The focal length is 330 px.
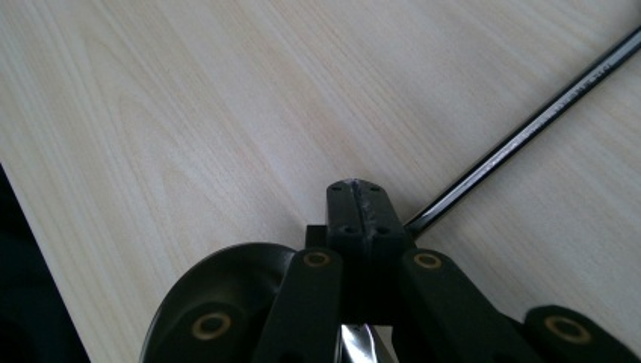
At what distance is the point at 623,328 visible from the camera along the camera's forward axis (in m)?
0.097

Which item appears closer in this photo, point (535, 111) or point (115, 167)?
point (535, 111)

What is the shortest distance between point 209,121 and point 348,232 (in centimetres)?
8.8

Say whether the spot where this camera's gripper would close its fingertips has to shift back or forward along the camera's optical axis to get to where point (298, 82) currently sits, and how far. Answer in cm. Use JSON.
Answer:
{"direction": "forward", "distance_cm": 1.9}

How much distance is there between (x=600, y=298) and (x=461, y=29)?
100 millimetres

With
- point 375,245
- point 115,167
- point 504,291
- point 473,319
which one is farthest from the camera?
point 115,167

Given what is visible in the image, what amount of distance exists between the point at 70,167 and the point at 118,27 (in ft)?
0.228

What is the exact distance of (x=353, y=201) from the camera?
0.088 meters

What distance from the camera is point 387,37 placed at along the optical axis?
0.413ft

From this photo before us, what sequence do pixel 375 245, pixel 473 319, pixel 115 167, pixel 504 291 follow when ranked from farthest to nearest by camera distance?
pixel 115 167, pixel 504 291, pixel 375 245, pixel 473 319

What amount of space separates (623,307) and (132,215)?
17.6 centimetres

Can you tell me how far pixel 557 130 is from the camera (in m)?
0.109

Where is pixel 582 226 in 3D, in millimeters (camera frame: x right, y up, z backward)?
(83, -14, -103)

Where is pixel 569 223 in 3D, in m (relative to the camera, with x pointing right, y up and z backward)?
(0.079, -0.013, -0.104)

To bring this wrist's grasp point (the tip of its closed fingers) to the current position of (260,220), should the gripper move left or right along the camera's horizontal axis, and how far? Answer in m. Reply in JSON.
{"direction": "left", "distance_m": 0.031}

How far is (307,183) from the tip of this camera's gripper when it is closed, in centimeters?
1.8

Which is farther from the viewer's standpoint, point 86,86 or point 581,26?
point 86,86

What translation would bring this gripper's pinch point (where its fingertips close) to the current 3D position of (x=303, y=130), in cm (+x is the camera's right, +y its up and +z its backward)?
(-1.5, 2.6, -1.5)

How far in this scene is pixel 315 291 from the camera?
60 millimetres

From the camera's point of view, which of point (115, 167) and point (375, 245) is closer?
point (375, 245)

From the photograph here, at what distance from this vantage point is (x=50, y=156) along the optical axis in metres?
0.153

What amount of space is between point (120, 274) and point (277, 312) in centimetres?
11.1

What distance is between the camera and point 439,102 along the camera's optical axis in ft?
0.388

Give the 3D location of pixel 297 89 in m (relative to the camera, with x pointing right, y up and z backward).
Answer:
(-0.009, 0.036, -0.131)

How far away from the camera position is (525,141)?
110mm

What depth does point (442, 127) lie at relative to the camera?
0.383 ft

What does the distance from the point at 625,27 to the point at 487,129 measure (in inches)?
2.17
